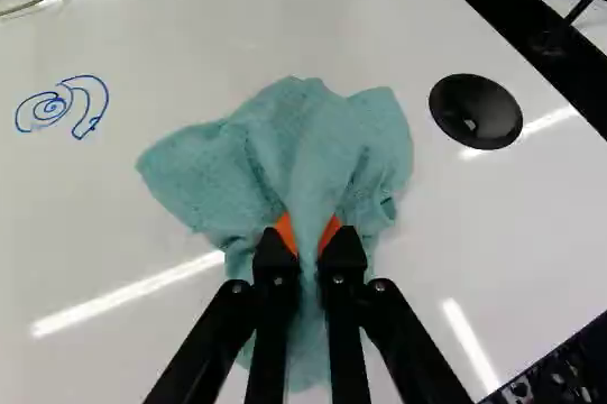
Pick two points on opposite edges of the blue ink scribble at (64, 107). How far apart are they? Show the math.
Actual size ≈ 8.6 cm
Opposite edges: (18, 107), (107, 107)
Size in the image = 107 − 18 = 89 px
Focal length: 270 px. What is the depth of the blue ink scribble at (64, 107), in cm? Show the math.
Depth = focal length × actual size ÷ size in the image = 270 × 8.6 ÷ 89 = 26.1 cm
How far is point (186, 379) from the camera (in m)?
0.09
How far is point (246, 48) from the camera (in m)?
0.29
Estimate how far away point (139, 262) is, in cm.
19.6
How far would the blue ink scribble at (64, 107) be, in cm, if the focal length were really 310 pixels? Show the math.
Depth = focal length × actual size ÷ size in the image = 310 × 8.6 ÷ 89 = 30.0 cm
